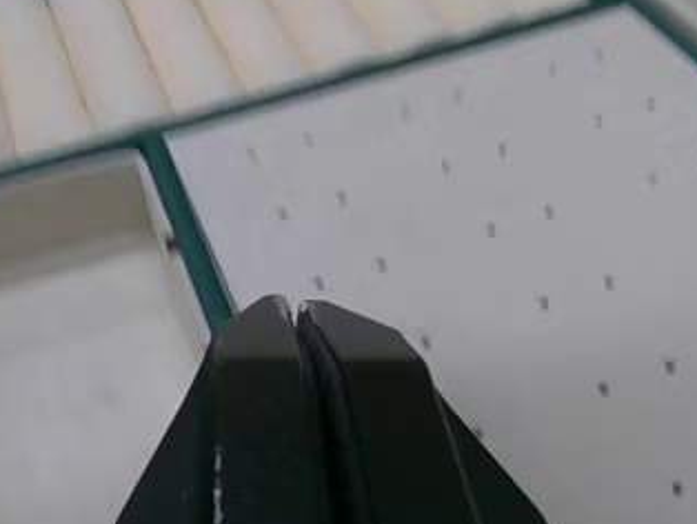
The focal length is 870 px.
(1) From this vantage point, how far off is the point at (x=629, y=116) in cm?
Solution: 14.7
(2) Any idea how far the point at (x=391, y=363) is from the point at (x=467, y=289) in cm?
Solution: 4.9
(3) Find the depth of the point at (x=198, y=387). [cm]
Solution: 7.7
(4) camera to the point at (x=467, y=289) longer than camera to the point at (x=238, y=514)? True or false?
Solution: True
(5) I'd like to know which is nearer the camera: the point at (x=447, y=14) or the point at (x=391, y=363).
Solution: point at (x=391, y=363)
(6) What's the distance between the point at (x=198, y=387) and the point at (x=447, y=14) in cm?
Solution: 11.5
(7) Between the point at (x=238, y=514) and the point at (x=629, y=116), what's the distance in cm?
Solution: 10.9
